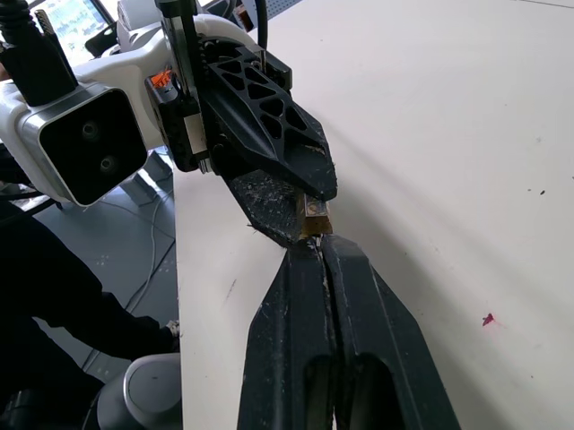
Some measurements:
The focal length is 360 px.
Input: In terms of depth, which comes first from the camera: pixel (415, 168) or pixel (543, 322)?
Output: Pixel (543, 322)
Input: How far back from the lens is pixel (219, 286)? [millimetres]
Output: Approximately 230 millimetres
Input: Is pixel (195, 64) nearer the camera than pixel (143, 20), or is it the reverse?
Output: Pixel (195, 64)
